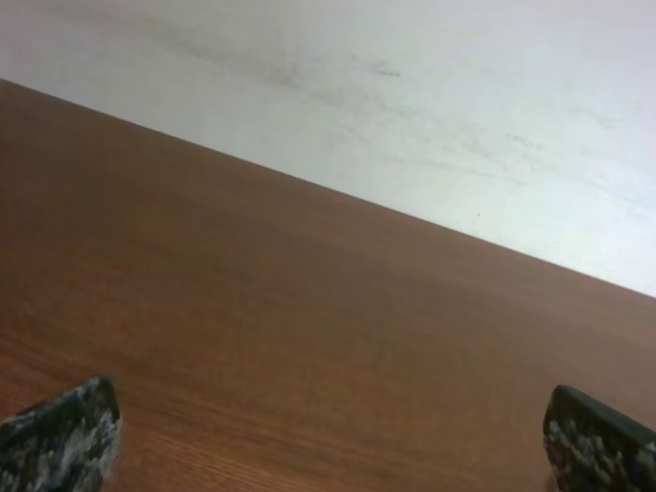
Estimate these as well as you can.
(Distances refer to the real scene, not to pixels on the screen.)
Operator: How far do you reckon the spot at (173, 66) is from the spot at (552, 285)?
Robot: around 0.564 metres
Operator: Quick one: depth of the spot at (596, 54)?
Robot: around 0.495 metres
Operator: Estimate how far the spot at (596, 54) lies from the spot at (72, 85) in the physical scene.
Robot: around 0.671 metres
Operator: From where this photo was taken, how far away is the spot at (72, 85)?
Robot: around 0.623 metres
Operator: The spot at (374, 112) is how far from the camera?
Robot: around 0.569 metres
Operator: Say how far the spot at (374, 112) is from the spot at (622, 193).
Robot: around 0.335 metres
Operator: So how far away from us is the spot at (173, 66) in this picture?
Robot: around 0.587 metres
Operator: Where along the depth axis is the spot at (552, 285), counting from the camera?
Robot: around 0.557 metres
